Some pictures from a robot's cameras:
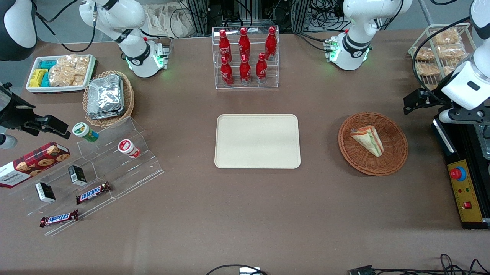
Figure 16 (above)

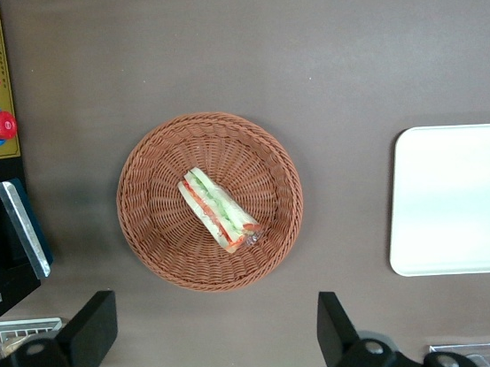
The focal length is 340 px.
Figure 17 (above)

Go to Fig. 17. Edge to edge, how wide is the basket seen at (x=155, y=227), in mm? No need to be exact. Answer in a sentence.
The width of the basket seen at (x=155, y=227) is 292 millimetres.
